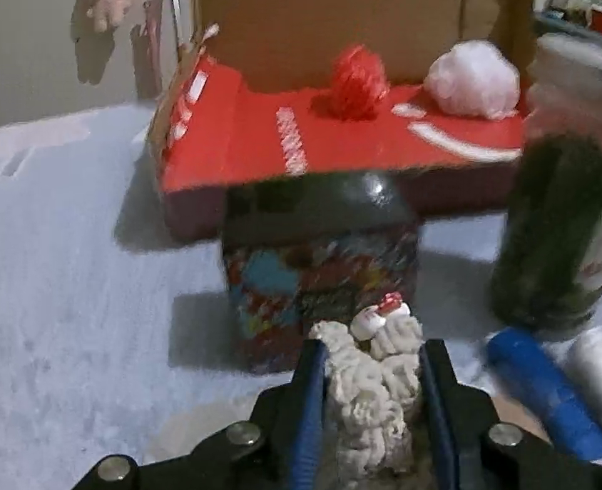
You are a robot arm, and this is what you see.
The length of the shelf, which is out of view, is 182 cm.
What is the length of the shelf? 182 cm
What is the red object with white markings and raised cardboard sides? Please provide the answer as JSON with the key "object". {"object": "open cardboard box"}
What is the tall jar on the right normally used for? Storing contents
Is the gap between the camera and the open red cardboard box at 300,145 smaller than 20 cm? no
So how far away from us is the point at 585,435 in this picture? 11.9 cm
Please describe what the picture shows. A gripper holds a beige knitted item above a pale surface, with a dark-topped patterned box, an open red cardboard box, a tall dark-filled jar and a blue cylindrical object nearby.
